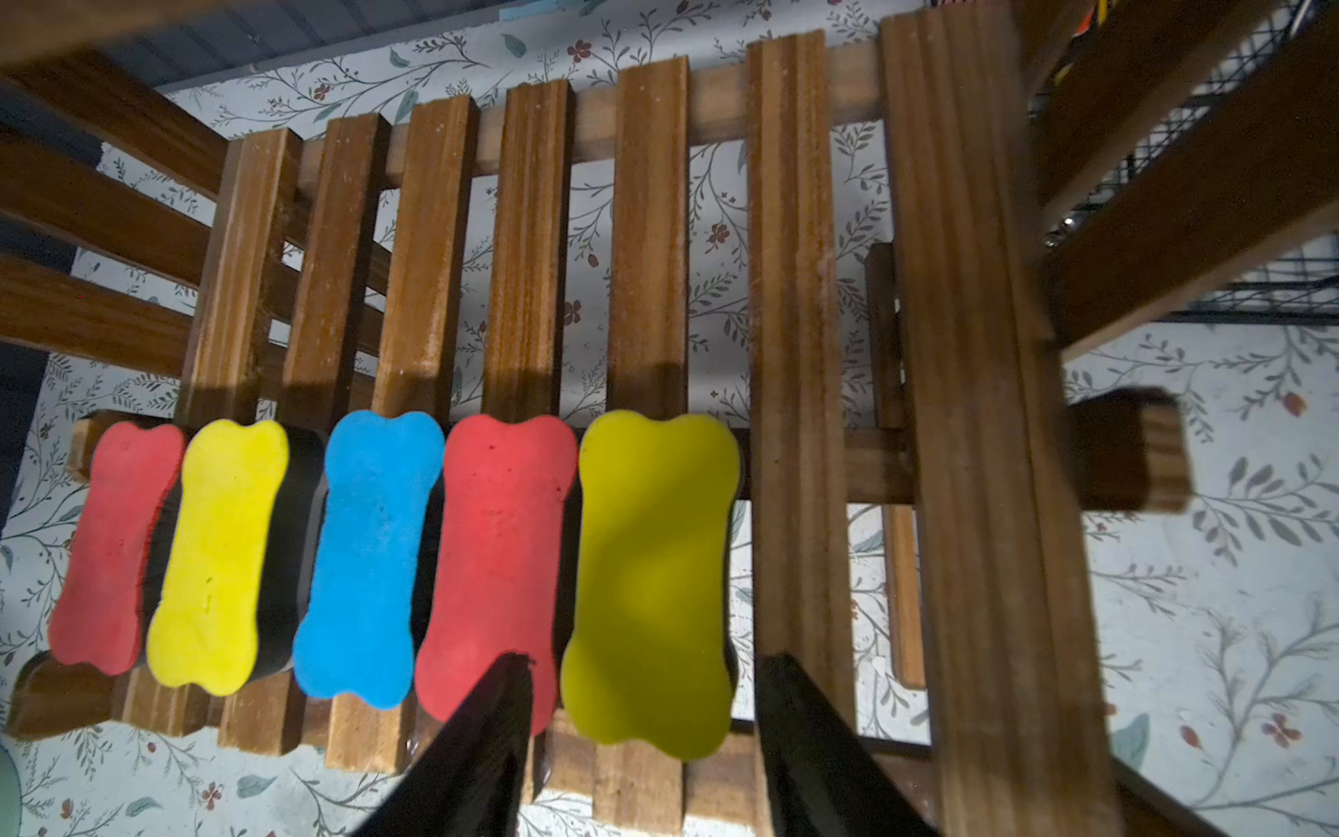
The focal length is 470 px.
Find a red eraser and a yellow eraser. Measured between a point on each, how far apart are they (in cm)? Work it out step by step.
Red eraser: pixel (509, 472), depth ≈ 12.2 cm
Yellow eraser: pixel (202, 632), depth ≈ 13.4 cm
Gap in the image plane ≈ 10.1 cm
Depth gap = 13.4 − 12.2 = 1.2 cm
Total distance = √(gap in the image plane² + depth gap²) = √(10.1² + 1.2²) = 10.2 cm
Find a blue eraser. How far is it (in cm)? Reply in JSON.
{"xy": [383, 455], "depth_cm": 13.3}
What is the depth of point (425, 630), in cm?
12.3
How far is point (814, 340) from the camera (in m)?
0.130
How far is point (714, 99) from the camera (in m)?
0.155
